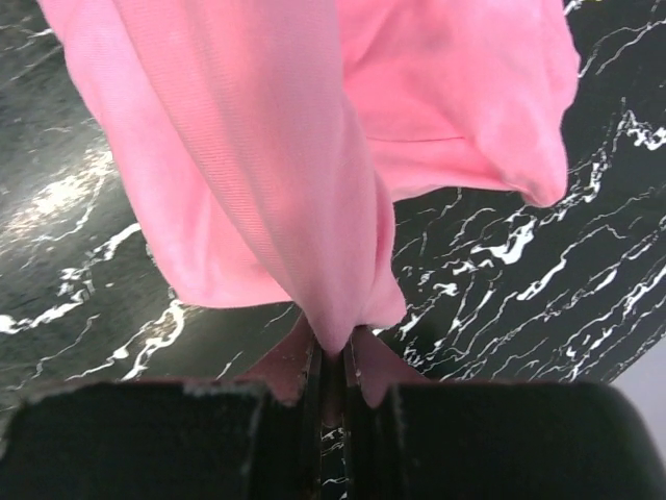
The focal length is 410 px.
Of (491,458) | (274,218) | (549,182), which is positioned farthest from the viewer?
(549,182)

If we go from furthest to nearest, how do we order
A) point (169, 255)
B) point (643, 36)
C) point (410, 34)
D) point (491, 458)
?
1. point (643, 36)
2. point (410, 34)
3. point (169, 255)
4. point (491, 458)

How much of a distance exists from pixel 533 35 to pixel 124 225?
237mm

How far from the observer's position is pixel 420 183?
0.234 metres

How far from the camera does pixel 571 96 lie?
0.243m

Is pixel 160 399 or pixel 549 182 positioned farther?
pixel 549 182

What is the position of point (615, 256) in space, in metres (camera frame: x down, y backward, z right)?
(0.002, -0.361, 0.249)

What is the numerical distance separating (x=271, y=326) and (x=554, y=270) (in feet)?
0.782

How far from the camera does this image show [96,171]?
189 millimetres

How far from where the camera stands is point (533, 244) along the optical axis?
31.6 cm

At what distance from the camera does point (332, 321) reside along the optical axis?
0.112 meters

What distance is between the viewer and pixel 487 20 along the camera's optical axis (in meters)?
0.202

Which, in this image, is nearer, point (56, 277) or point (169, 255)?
point (169, 255)

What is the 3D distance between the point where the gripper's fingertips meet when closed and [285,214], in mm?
50

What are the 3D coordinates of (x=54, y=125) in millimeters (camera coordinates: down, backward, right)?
(-57, -177, -124)

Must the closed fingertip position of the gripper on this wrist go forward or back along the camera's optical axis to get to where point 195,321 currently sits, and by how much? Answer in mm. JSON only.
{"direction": "forward", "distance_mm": 88}

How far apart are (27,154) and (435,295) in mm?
252

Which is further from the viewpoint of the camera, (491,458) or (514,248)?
(514,248)

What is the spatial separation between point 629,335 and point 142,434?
1.674 feet

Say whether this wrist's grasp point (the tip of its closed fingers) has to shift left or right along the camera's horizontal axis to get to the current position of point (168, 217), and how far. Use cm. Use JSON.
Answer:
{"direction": "left", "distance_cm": 7.0}

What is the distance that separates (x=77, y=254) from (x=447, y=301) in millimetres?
239

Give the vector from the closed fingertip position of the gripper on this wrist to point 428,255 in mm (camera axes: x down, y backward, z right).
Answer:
(-18, -132, 65)

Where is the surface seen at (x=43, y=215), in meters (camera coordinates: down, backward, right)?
(-0.018, -0.188, -0.137)

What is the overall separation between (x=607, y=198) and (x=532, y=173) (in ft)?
0.493

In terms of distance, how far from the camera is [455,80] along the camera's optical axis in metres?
0.205

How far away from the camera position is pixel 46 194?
0.186 metres

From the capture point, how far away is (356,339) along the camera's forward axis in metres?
0.102
